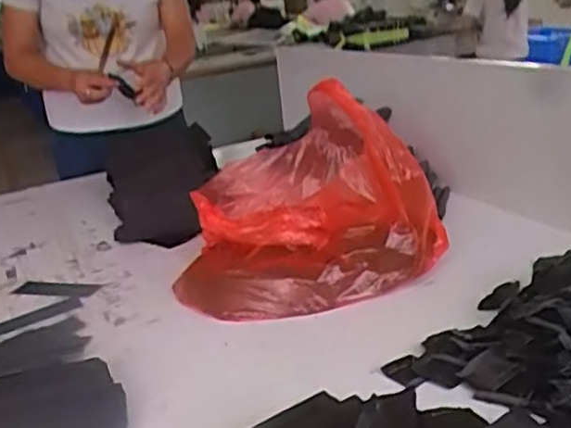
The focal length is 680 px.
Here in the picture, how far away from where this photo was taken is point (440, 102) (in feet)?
4.223

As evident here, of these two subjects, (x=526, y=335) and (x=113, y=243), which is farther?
(x=113, y=243)

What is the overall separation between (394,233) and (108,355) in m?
0.398

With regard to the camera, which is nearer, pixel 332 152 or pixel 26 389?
pixel 26 389

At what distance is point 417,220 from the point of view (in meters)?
0.958

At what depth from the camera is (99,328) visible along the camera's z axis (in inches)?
37.67

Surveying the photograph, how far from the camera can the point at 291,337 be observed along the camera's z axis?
0.818 meters

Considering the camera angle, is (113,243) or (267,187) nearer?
(267,187)

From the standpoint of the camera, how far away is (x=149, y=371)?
2.664 feet

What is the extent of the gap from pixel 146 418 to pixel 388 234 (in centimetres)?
38.2

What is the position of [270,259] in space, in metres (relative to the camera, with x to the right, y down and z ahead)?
(-0.022, 0.065, 0.965)

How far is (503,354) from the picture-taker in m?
0.689

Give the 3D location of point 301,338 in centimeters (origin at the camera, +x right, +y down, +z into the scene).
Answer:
(2.0, 15.0, 81.8)

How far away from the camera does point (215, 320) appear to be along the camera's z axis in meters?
0.912

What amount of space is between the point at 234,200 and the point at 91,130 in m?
0.815

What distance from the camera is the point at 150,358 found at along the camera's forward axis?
838 mm

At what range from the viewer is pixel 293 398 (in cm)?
69.2

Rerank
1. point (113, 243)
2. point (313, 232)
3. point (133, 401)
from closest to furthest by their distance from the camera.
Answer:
point (133, 401)
point (313, 232)
point (113, 243)

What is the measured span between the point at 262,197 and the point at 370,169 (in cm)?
24.0

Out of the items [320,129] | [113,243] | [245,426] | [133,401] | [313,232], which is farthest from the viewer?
[113,243]

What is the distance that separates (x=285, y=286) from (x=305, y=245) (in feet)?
0.326

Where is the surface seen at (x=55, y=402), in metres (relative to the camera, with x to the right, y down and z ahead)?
(-0.258, 0.211, 0.770)

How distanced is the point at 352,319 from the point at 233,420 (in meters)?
0.243
